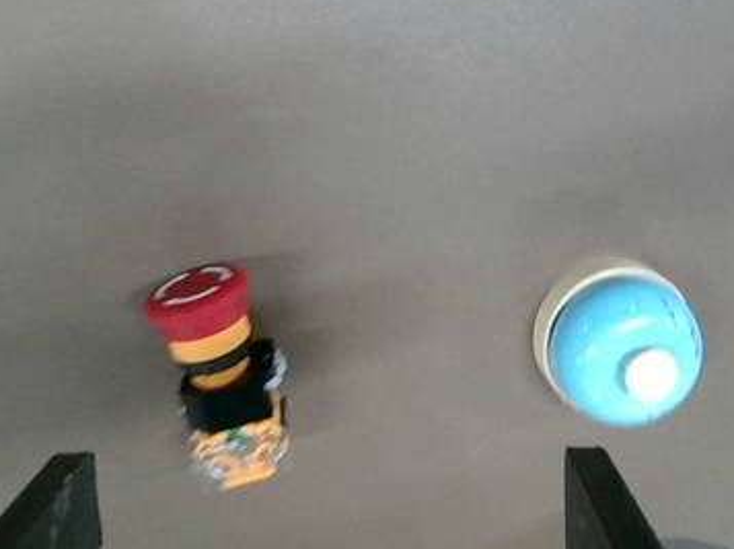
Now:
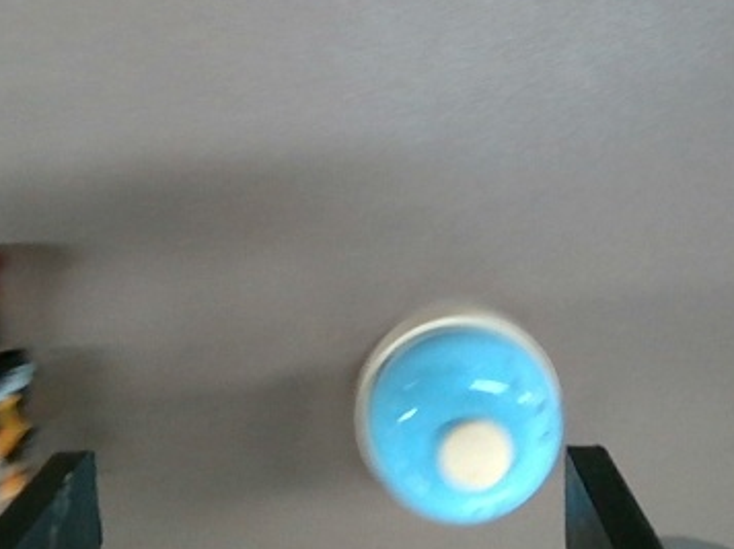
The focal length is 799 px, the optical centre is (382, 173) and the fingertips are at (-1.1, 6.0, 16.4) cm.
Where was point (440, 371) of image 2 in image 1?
[607, 316]
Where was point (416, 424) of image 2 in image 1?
[601, 358]
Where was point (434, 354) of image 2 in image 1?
[601, 303]
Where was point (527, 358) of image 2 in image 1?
[666, 291]
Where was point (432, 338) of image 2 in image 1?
[594, 289]
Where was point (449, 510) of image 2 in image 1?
[639, 416]
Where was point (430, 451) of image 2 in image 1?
[616, 376]
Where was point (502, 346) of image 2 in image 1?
[645, 287]
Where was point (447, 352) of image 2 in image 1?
[607, 301]
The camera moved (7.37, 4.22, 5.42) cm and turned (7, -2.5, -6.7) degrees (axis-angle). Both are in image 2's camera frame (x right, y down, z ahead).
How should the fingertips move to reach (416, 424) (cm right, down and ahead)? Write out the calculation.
In image 1: (601, 358)
Lens distortion: small
With the camera's turn undone = (601, 358) rotated by (-7, 2.5, 6.7) degrees = (618, 495)
Shift in x = 618 - 416 = 202 px
Pixels from centre = 618 - 382 = 236 px
Depth = (focal length * move right - pixels from centre * move ahead) / shift = (799 * 7.37 - 236 * 5.42) / 202 = (5888.63 - 1279.12) / 202 = 4609.51 / 202 = 22.8 cm
Right of the camera = (x - centre x) * depth / focal length = (416 - 382) * 22.8 / 799 = 1.0 cm
Down from the camera = (y - centre y) * depth / focal length = (424 - 173) * 22.8 / 799 = 7.2 cm
Offset = (right, down, depth) - fingertips = (1.0, 7.2, 22.8) - (-1.1, 6.0, 16.4) = (2.1, 1.2, 6.4) cm
If I closed now, would that point be between the fingertips? no
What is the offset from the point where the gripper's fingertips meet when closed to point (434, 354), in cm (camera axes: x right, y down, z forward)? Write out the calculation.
In image 1: (601, 303)
Lens distortion: small
With the camera's turn undone = (601, 303) rotated by (-7, 2.5, 6.7) degrees = (623, 436)
Shift in x = 623 - 434 = 189 px
Pixels from centre = 623 - 382 = 241 px
Depth = (focal length * move right - pixels from centre * move ahead) / shift = (799 * 7.37 - 241 * 5.42) / 189 = (5888.63 - 1306.22) / 189 = 4582.41 / 189 = 24.2 cm
Right of the camera = (x - centre x) * depth / focal length = (434 - 382) * 24.2 / 799 = 1.6 cm
Down from the camera = (y - centre y) * depth / focal length = (354 - 173) * 24.2 / 799 = 5.5 cm
Offset = (right, down, depth) - fingertips = (1.6, 5.5, 24.2) - (-1.1, 6.0, 16.4) = (2.7, -0.5, 7.8) cm
If I closed now, would that point be between the fingertips? no
